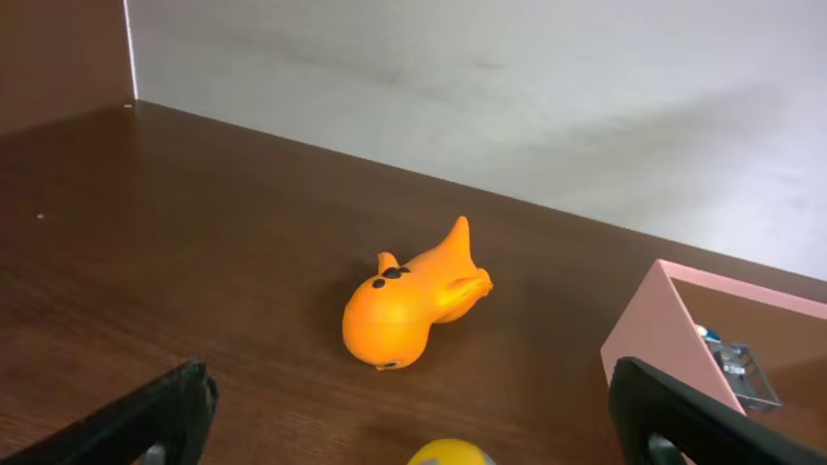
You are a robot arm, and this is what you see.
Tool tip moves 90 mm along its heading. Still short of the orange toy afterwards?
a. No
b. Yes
b
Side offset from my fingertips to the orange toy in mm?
right by 4 mm
